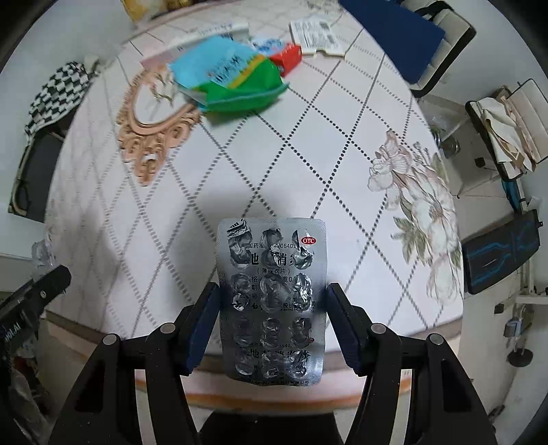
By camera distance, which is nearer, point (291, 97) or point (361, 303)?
point (361, 303)

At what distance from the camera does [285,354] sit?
4.23 inches

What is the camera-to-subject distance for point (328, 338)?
161mm

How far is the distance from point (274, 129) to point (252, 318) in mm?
175

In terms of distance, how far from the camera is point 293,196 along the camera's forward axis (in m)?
0.183

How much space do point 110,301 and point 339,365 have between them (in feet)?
0.851

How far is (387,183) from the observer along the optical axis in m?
0.176

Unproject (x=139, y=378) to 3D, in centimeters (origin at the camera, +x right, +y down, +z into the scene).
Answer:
(-16.1, 17.8, 17.0)

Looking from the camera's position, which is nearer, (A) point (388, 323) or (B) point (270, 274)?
(B) point (270, 274)

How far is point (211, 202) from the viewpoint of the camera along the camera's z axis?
0.191 metres

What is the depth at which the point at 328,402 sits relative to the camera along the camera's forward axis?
0.150 metres

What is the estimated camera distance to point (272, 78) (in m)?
0.173

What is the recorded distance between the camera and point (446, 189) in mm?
169

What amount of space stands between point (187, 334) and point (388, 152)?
223 mm

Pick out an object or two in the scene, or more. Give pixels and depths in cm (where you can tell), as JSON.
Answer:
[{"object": "red box", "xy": [287, 59], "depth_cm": 19.4}, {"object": "blue seat", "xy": [393, 30]}, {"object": "paper leaflet", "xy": [316, 35]}]

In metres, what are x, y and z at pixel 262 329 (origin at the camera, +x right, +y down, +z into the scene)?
(-0.006, 0.054, 0.109)

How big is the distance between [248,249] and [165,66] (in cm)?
36.8

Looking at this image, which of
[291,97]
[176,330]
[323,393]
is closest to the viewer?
[176,330]
